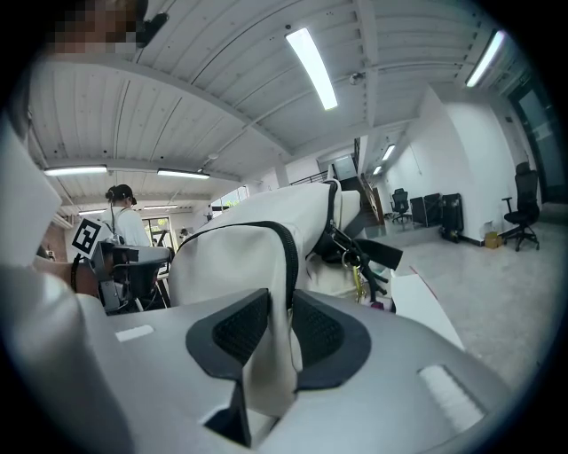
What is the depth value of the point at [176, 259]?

18.0 centimeters

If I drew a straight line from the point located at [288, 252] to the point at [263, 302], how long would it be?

4.5 centimeters

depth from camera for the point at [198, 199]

412.3 centimeters

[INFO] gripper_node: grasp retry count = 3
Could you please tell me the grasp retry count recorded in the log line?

3 retries

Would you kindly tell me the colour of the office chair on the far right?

Black

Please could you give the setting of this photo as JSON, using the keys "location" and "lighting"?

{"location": "large indoor room", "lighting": "ceiling strip lights"}

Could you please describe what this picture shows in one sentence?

A wide-angle view shows a gripper with dark pads holding a pale, dark-edged item in a large indoor room, with office chairs to the right and a person wearing a cap in the background on the left.

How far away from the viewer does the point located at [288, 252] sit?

10.9 centimeters

